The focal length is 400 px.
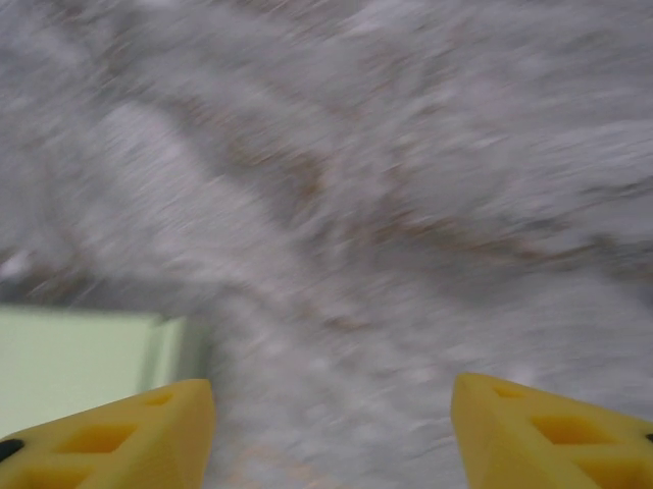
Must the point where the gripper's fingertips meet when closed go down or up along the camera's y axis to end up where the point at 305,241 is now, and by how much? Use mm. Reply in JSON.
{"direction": "up", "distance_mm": 37}

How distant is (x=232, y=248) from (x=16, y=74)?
240 millimetres

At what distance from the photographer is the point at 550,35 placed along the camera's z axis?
0.230m

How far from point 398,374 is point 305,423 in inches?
2.02

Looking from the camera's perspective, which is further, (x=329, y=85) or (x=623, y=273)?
(x=329, y=85)

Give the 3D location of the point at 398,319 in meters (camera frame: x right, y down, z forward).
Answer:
(0.035, 0.037, 0.200)

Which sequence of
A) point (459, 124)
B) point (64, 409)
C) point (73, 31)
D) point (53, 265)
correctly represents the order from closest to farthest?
1. point (64, 409)
2. point (459, 124)
3. point (53, 265)
4. point (73, 31)

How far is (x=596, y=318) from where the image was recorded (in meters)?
0.183

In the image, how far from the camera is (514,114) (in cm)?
22.0

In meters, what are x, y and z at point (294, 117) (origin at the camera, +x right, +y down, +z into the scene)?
(-0.021, -0.079, 0.246)

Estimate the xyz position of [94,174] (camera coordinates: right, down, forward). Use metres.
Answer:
(-0.155, -0.047, 0.263)

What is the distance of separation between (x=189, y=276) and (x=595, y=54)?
26.1 centimetres

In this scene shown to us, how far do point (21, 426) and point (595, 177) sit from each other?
29.2 centimetres

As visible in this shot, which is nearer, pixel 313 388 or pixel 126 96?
pixel 313 388

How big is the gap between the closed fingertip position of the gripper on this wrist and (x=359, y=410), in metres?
0.108

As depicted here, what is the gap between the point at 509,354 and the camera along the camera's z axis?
18.6 cm

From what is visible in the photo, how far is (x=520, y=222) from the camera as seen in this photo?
0.202 meters

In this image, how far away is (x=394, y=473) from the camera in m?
0.181

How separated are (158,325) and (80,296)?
0.094 m

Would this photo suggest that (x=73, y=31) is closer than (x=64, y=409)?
No

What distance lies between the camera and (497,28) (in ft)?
0.780

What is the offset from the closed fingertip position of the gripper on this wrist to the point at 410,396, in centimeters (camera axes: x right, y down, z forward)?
(3.8, 3.7, 9.5)

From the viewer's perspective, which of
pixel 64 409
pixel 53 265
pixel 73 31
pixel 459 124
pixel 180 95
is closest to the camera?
pixel 64 409

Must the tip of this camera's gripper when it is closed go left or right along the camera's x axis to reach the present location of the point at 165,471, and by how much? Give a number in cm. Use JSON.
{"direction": "left", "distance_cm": 3.0}

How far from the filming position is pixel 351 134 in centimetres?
23.5

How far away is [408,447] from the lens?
182mm

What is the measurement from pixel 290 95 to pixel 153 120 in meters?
0.095
